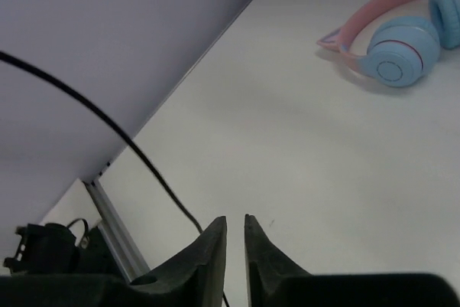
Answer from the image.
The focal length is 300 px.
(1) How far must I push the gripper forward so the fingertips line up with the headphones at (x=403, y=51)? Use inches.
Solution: 10.3 inches
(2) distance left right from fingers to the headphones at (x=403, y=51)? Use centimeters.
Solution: Right 19.1 centimeters
